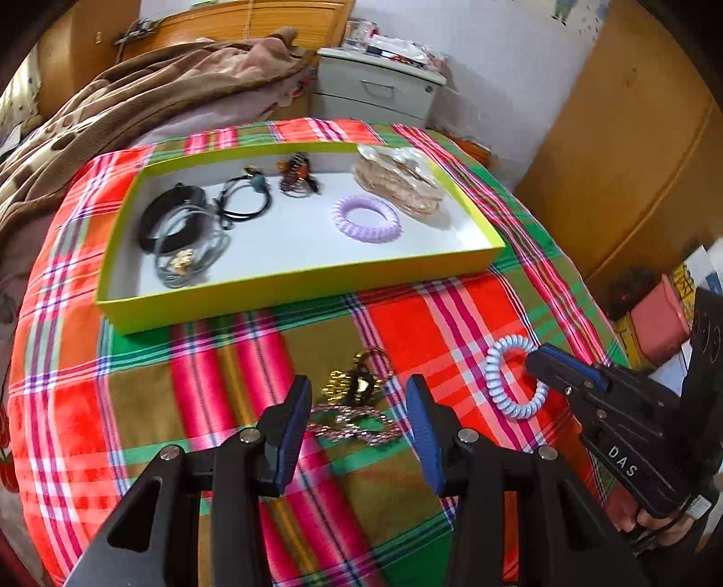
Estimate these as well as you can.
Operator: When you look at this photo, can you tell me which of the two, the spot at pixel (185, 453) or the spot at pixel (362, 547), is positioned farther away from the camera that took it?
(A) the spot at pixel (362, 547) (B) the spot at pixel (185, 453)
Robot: (A) the spot at pixel (362, 547)
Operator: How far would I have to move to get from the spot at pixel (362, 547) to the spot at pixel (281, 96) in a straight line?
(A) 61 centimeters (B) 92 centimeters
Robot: (B) 92 centimeters
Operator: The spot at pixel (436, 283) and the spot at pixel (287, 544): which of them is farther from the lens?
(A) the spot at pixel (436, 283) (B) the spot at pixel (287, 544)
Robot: (A) the spot at pixel (436, 283)
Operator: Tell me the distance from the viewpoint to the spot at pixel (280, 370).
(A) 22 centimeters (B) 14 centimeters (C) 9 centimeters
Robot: (B) 14 centimeters
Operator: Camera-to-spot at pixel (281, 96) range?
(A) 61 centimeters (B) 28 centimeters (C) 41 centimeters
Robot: (A) 61 centimeters
